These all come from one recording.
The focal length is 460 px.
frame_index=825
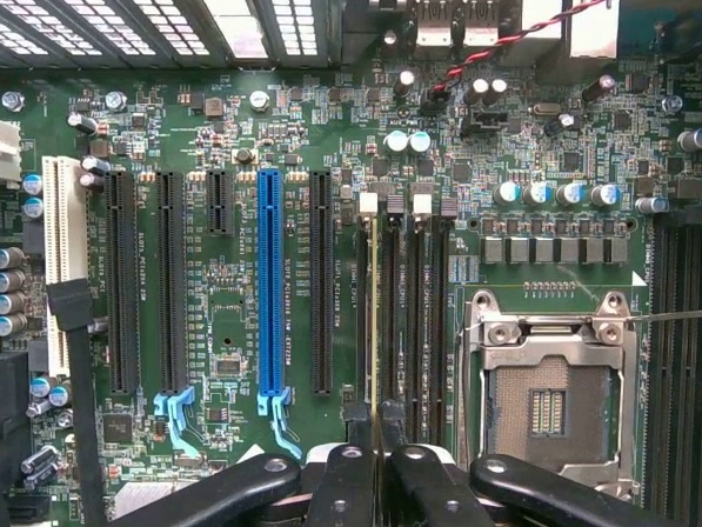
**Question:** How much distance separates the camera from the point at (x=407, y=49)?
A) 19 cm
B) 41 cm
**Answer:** A

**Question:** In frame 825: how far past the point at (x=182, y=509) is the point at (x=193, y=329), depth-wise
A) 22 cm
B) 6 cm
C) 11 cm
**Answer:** C

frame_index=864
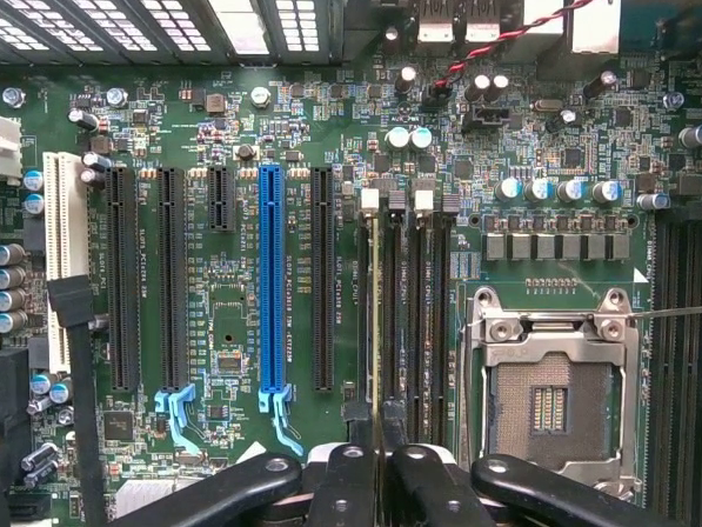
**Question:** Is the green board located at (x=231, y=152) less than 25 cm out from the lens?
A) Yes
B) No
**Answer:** A

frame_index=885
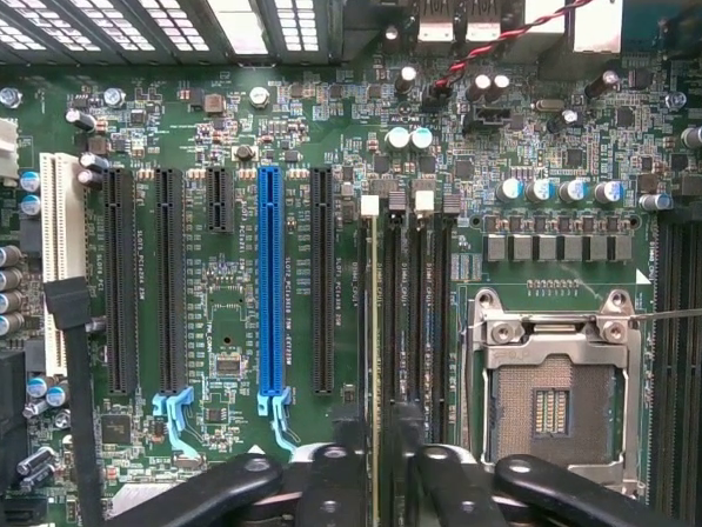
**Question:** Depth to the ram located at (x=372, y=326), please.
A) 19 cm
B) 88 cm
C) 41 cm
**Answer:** A

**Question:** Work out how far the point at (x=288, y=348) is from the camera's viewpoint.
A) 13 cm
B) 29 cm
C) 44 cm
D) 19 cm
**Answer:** D

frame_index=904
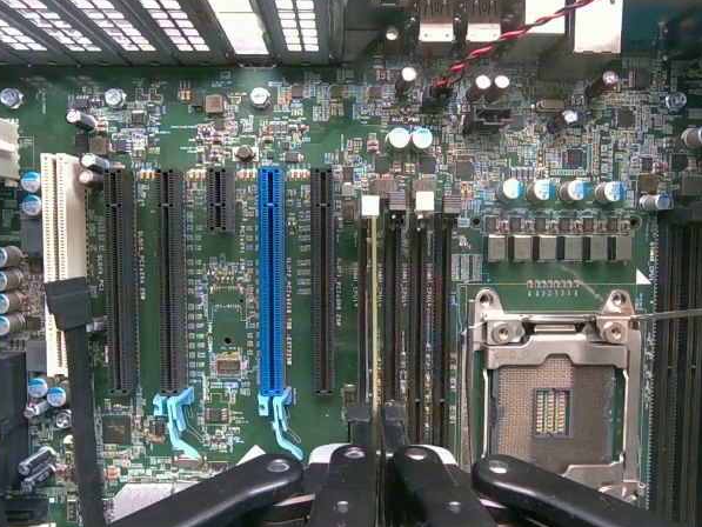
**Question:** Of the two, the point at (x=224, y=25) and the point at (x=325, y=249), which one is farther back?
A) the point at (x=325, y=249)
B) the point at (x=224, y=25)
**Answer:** A

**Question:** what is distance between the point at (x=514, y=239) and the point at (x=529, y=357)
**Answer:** 5 cm

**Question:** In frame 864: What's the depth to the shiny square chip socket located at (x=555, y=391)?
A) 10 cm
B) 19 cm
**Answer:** B

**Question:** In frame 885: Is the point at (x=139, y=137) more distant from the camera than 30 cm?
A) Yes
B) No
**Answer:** B

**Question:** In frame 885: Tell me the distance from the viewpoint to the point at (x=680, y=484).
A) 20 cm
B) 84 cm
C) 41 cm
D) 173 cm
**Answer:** A

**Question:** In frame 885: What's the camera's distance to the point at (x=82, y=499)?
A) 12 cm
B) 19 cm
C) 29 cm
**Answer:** B

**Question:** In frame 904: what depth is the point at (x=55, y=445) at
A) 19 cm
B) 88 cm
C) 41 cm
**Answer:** A

